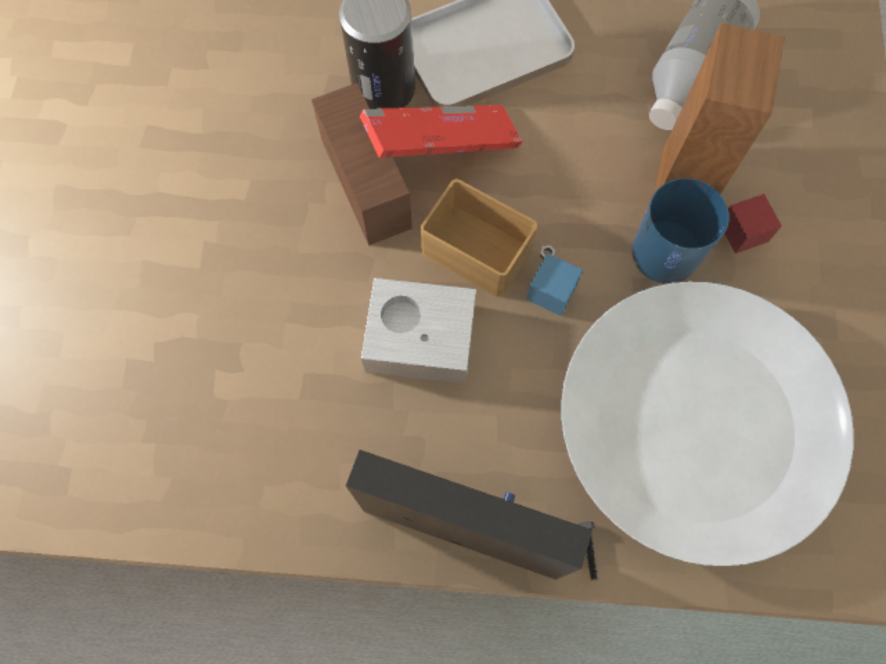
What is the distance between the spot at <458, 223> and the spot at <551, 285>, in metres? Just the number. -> 0.121
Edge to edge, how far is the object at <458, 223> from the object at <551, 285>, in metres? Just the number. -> 0.018
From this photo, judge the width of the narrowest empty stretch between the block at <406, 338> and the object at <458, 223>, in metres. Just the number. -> 0.019
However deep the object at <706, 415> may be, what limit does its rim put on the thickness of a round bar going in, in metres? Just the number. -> 0.251
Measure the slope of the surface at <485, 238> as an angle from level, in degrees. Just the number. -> 0
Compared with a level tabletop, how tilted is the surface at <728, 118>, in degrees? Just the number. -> 90
